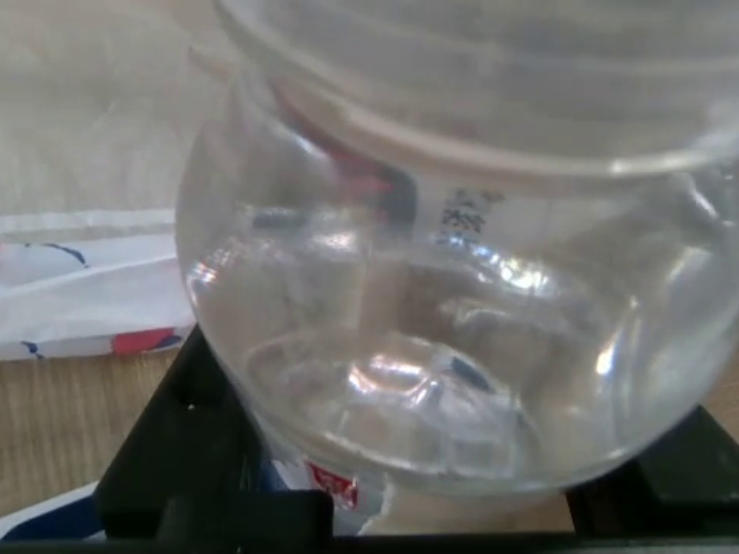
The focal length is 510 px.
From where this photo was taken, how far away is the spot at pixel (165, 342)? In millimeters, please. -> That's 223mm.
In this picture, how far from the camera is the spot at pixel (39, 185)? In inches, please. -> Roughly 9.4in.
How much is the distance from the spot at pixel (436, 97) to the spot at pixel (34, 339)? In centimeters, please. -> 18.0cm
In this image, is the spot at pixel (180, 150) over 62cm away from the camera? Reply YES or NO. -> NO
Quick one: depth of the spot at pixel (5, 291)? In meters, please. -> Its depth is about 0.157m.
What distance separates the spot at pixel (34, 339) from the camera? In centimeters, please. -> Looks like 15.9cm.
